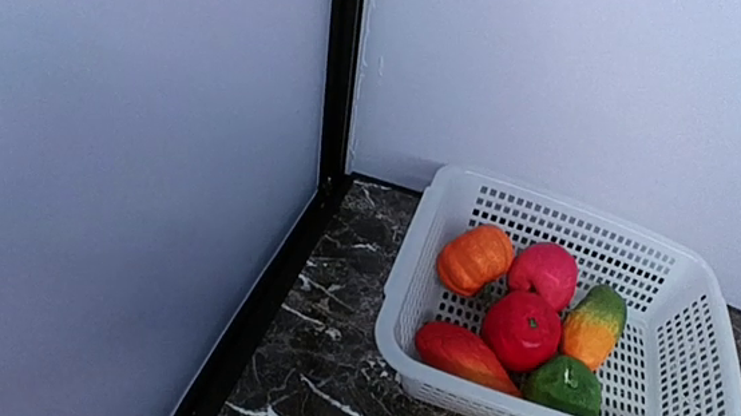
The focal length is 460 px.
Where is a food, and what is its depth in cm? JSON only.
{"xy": [476, 258], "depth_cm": 41.6}
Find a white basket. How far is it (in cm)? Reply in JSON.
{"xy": [669, 376], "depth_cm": 37.7}
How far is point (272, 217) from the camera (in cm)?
50.9
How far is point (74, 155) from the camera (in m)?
0.210
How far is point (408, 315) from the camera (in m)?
0.383
